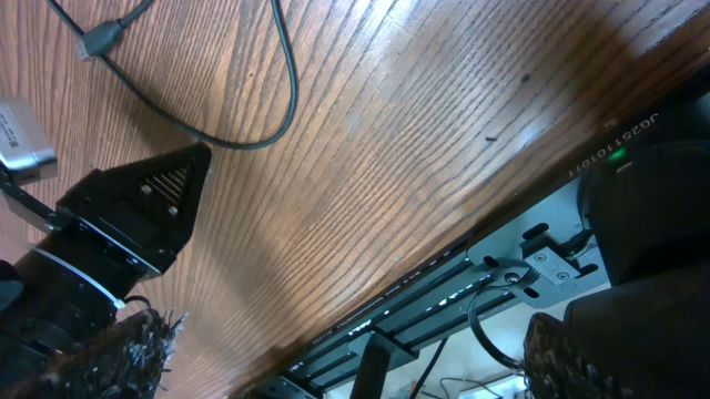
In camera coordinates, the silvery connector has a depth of 7.8 inches.
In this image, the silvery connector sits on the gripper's left.
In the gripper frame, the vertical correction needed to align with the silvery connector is 0.4 inches up.
